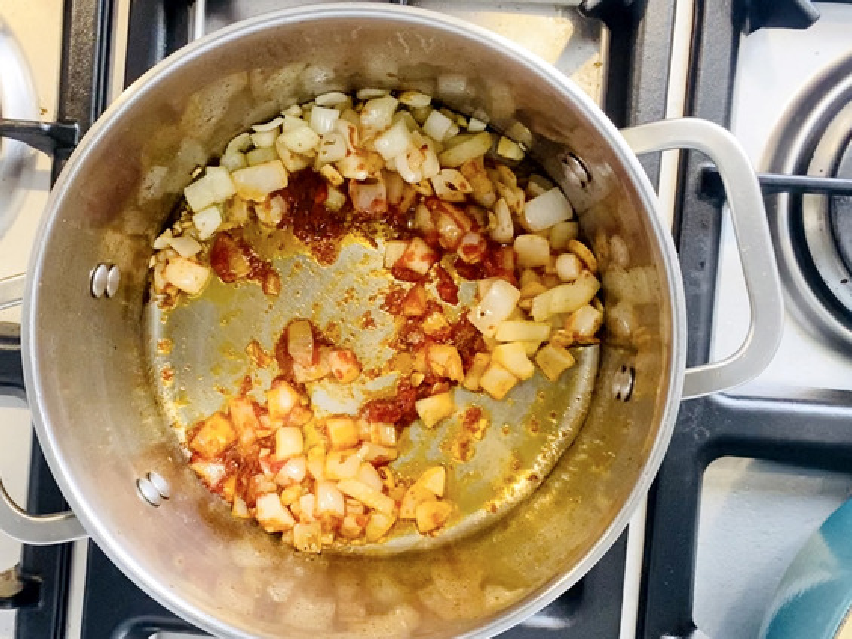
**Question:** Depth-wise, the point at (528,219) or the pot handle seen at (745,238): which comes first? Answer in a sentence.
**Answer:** Of the two, the point at (528,219) and the pot handle seen at (745,238), the one nearest the camera is the pot handle seen at (745,238).

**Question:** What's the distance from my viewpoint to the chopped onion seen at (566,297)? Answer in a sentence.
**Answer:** The chopped onion seen at (566,297) appears at a camera distance of 47.8 cm.

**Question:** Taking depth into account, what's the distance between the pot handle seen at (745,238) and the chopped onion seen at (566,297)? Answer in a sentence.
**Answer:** The actual distance between the pot handle seen at (745,238) and the chopped onion seen at (566,297) is close to 10.1 cm.

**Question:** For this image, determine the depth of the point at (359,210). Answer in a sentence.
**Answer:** The distance from the camera to the point at (359,210) is 49.2 cm.

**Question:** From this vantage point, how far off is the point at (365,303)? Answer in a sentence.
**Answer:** Measured from the camera, the point at (365,303) is 49.6 cm away.

